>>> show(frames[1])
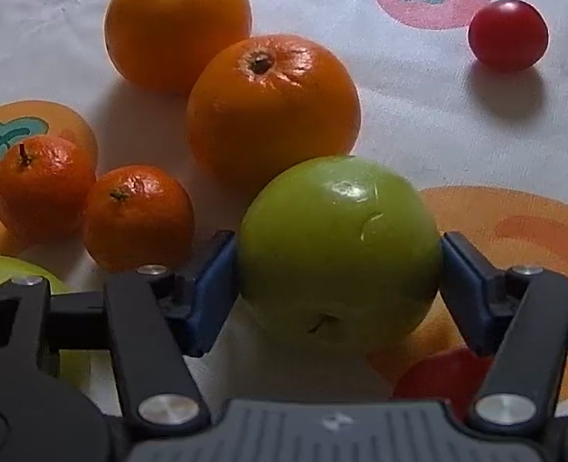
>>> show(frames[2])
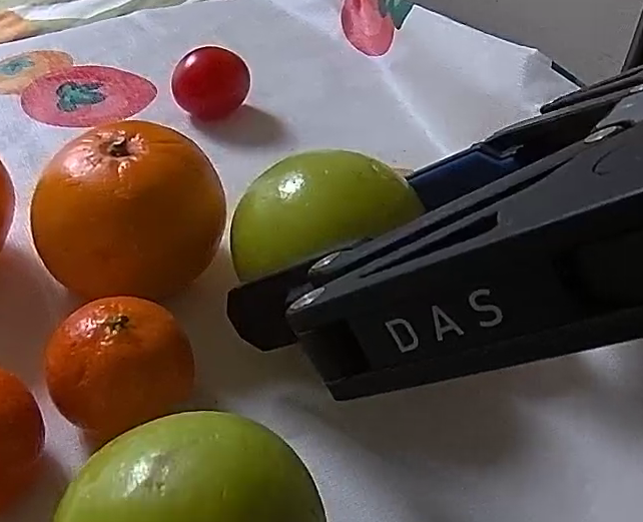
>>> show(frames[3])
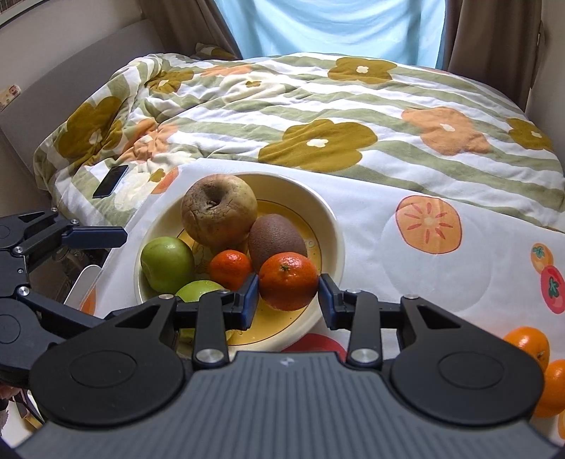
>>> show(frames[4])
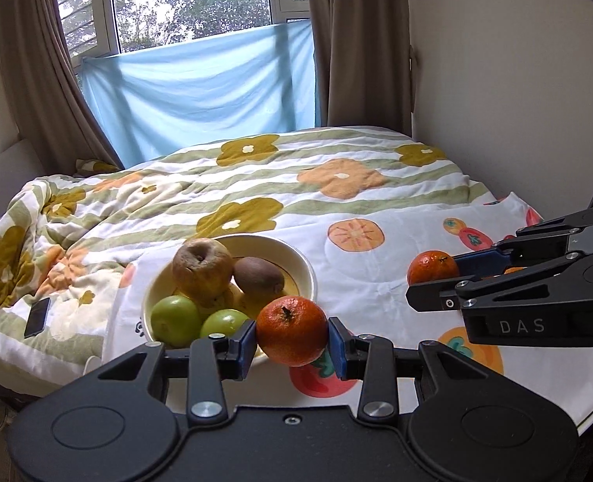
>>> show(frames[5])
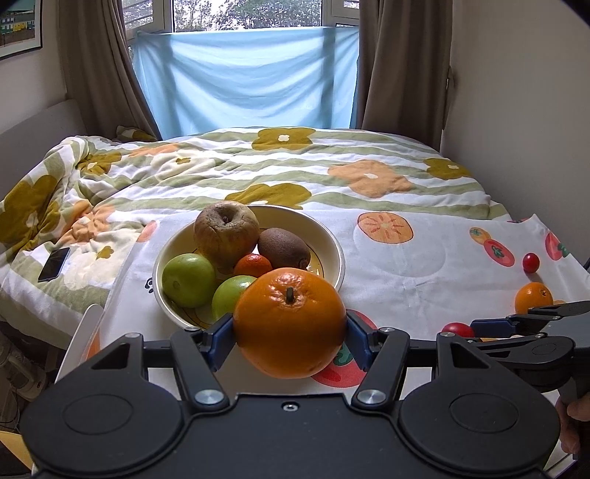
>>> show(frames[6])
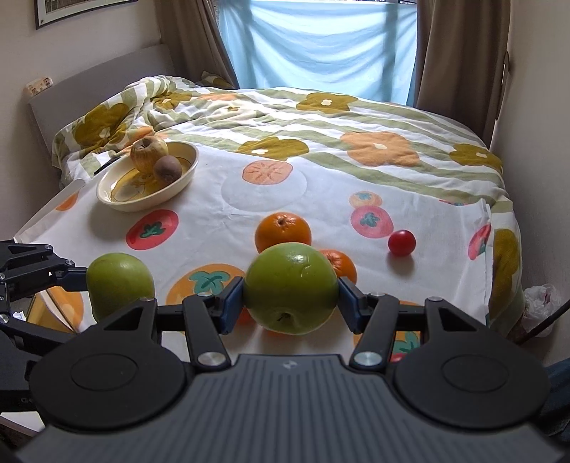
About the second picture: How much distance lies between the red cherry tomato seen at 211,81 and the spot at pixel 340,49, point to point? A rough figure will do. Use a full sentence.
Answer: Measured point to point, the red cherry tomato seen at 211,81 and the spot at pixel 340,49 are 0.10 metres apart.
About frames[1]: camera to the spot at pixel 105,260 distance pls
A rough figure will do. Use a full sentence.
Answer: In camera coordinates, the spot at pixel 105,260 has a depth of 0.17 metres.
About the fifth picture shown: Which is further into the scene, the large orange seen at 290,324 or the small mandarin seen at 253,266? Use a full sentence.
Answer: Of the large orange seen at 290,324 and the small mandarin seen at 253,266, the one with the larger depth is the small mandarin.
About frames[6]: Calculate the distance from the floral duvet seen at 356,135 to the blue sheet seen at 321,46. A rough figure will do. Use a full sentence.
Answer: The floral duvet seen at 356,135 and the blue sheet seen at 321,46 sit about 0.87 metres from each other.
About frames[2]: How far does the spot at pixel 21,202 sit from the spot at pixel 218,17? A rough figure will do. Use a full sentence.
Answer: Going straight from the spot at pixel 218,17 to the spot at pixel 21,202 covers 0.19 metres.
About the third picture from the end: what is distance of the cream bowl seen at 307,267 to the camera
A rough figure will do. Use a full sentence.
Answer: By my estimate, the cream bowl seen at 307,267 is 0.32 metres from the camera.
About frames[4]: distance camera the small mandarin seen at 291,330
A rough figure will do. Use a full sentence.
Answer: The depth of the small mandarin seen at 291,330 is 0.13 metres.
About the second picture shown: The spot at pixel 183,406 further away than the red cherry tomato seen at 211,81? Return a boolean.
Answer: False
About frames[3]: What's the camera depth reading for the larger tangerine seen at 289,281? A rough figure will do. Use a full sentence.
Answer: The depth at the larger tangerine seen at 289,281 is 0.13 metres.
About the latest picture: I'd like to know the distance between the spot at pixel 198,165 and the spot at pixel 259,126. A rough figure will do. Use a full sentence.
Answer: A straight line from the spot at pixel 198,165 to the spot at pixel 259,126 would be 0.66 metres long.
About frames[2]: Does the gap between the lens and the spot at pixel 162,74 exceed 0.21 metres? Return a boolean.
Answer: True
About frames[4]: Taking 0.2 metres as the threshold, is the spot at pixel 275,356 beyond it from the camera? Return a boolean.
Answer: False
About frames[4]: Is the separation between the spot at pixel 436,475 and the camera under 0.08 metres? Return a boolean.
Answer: True
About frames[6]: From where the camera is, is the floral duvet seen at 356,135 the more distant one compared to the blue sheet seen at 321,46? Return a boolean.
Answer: False
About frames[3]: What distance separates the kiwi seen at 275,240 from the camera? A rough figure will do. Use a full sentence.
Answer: The distance between the camera and the kiwi seen at 275,240 comes out to 0.22 metres.
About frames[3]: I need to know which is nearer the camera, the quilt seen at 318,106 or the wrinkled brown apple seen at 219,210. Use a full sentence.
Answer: For the quilt seen at 318,106 versus the wrinkled brown apple seen at 219,210, closer to the camera is the wrinkled brown apple.
